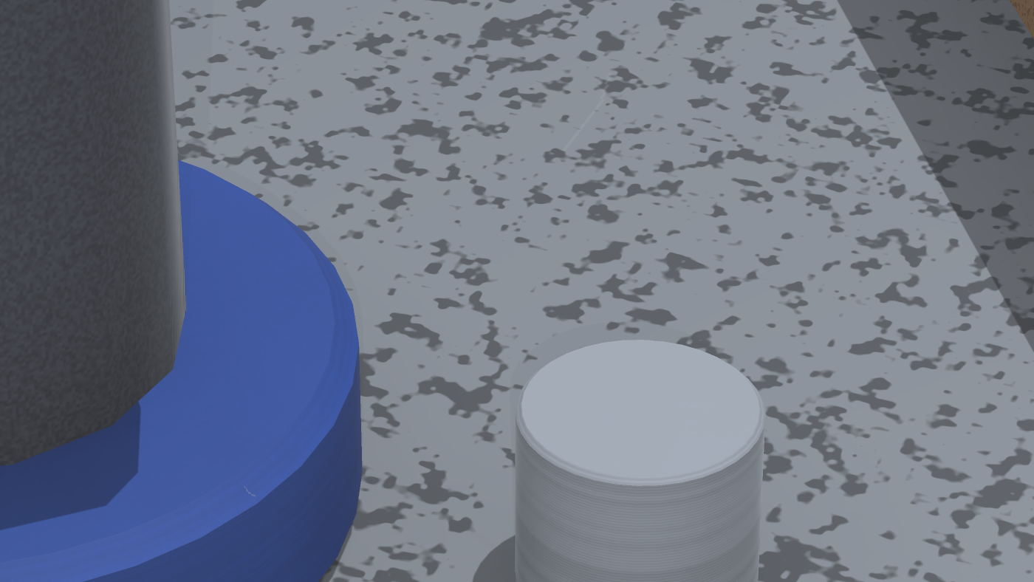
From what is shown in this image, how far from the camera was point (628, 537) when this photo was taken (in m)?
0.62

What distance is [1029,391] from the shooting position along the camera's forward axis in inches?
27.57

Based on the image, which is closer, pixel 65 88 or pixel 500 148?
pixel 65 88

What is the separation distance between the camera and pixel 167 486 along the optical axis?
2.025ft

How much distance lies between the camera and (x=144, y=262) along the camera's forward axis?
2.054 ft

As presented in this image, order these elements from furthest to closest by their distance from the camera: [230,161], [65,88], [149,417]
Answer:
[230,161] → [149,417] → [65,88]

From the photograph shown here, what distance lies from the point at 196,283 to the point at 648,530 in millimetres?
96

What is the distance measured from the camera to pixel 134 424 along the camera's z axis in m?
0.63

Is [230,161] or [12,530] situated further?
[230,161]

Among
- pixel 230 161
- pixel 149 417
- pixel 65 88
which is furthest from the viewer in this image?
pixel 230 161

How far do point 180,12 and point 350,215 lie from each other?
89mm

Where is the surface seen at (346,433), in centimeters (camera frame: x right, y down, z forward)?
(-2.9, 2.4, 64.7)

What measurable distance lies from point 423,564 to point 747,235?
0.392ft

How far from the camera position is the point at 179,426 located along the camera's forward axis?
0.63 metres

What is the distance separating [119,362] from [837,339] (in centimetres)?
15.1

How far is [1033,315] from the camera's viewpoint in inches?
28.38

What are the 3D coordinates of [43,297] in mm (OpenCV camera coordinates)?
(-75, 1, 610)

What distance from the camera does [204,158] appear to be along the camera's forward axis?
30.20 inches

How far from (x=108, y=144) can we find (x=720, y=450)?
0.360ft

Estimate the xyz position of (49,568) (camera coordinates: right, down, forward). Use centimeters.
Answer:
(-7.3, 4.3, 60.2)

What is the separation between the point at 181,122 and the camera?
778 mm

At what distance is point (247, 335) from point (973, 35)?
0.716ft
